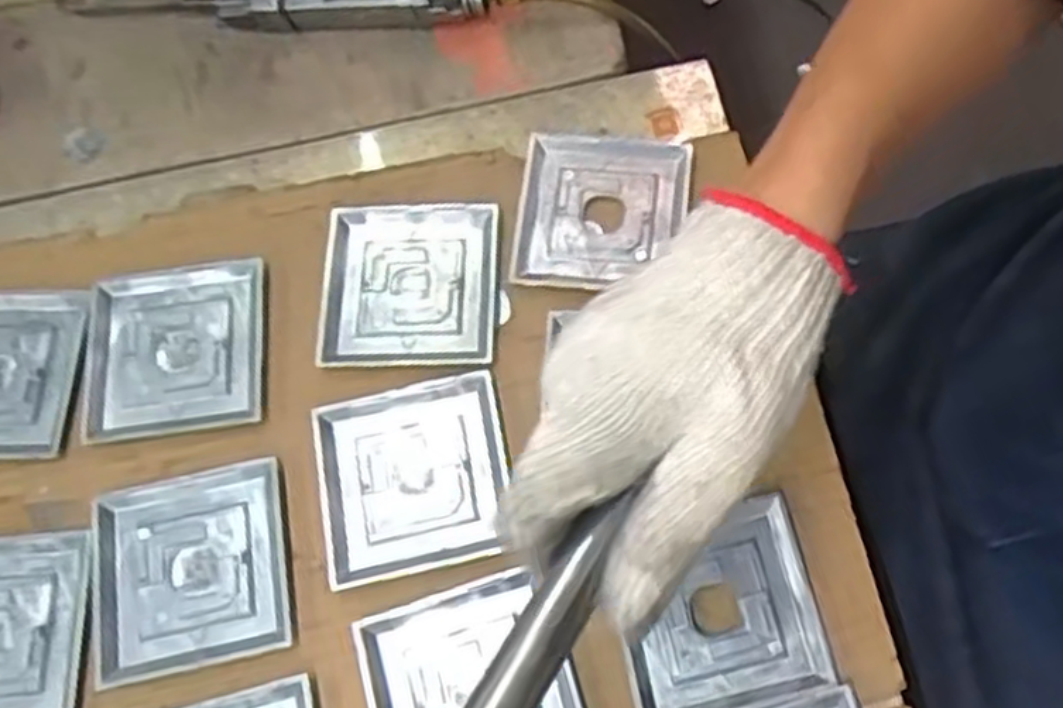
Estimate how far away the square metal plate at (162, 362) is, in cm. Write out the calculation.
Edges: (173, 269), (173, 435)
Actual span ≈ 8.7 cm
Span in pixels = 435 − 269 = 166 px
Focal length ≈ 980 px
Distance from the camera = focal length × actual span ÷ span in pixels = 980 × 8.7 ÷ 166 = 51.4 cm
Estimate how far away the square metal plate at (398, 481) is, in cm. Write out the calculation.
Edges: (320, 503), (508, 462)
Actual span ≈ 9.5 cm
Span in pixels = √((508 − 320)² + (503 − 462)²) = 192 px
Distance from the camera = focal length × actual span ÷ span in pixels = 980 × 9.5 ÷ 192 = 48.5 cm
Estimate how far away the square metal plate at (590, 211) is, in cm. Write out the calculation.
Edges: (517, 206), (689, 206)
Actual span ≈ 9.4 cm
Span in pixels = 689 − 517 = 172 px
Distance from the camera = focal length × actual span ÷ span in pixels = 980 × 9.4 ÷ 172 = 53.6 cm
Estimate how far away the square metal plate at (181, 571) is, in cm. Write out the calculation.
Edges: (273, 457), (99, 687)
Actual span ≈ 13.9 cm
Span in pixels = √((273 − 99)² + (687 − 457)²) = 288 px
Distance from the camera = focal length × actual span ÷ span in pixels = 980 × 13.9 ÷ 288 = 47.3 cm
